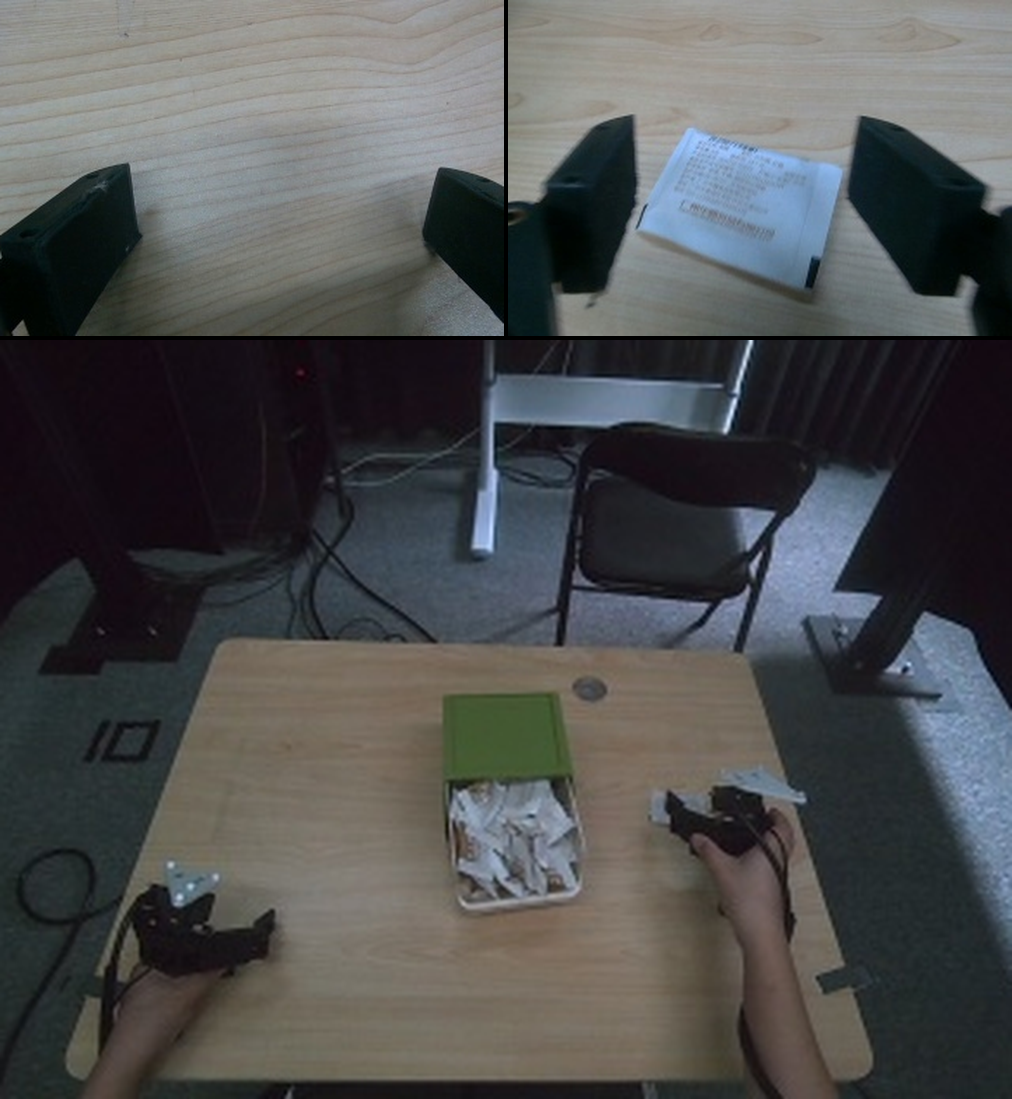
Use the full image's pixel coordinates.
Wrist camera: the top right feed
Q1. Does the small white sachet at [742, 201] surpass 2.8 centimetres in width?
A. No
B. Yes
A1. B

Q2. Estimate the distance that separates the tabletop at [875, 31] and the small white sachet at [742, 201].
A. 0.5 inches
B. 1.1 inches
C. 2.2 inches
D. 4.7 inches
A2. D

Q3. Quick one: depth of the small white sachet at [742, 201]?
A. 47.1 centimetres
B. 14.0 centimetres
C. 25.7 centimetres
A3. B

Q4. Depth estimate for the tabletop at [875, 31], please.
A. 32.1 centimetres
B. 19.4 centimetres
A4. B

